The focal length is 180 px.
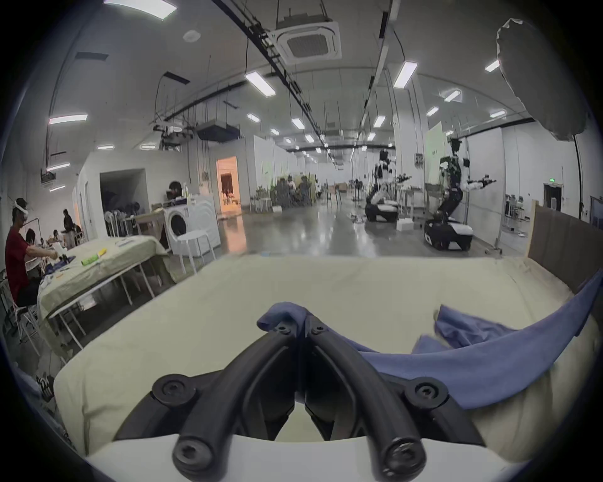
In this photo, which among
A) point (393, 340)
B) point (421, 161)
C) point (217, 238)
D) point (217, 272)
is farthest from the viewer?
point (421, 161)

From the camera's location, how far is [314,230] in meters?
3.43

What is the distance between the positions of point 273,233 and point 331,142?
6.16 meters

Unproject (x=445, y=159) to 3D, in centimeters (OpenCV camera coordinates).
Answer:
(191.1, -110.2, 170.2)

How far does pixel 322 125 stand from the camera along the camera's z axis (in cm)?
712.5

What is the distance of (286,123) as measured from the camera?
693.1 cm

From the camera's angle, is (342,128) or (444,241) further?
(342,128)

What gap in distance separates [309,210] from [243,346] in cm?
556.3

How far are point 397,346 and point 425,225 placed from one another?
2.46 metres

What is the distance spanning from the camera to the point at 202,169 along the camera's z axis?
21.114 ft

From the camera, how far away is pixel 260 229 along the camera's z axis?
150.30 inches

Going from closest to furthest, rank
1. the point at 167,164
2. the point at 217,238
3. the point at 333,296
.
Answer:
the point at 333,296 < the point at 217,238 < the point at 167,164

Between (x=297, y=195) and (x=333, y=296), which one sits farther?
(x=297, y=195)

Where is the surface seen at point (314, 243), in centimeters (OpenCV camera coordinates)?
(20.1, 1.8, 270.8)

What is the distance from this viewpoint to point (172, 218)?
82.30 inches

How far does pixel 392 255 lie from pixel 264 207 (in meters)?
5.21

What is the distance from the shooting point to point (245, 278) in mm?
683

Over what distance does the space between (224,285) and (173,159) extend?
7659 millimetres

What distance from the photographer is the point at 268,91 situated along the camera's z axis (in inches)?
133.78

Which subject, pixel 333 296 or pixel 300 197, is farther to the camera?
pixel 300 197

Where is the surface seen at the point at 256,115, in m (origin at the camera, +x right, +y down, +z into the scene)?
(-2.078, -5.783, 6.658)

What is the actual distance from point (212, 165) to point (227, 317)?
26.265 ft

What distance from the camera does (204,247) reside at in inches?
91.17
